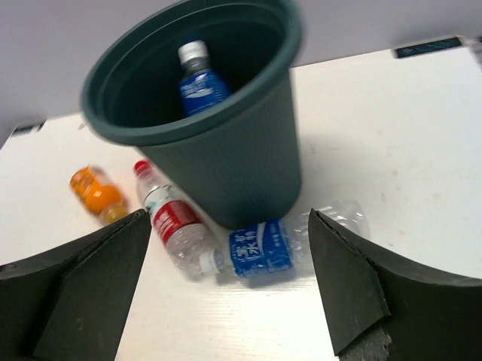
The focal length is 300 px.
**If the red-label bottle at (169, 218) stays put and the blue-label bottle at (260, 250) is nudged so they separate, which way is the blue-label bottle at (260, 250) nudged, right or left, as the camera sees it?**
Right

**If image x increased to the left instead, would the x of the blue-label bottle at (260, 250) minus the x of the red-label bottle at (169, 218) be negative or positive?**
Negative

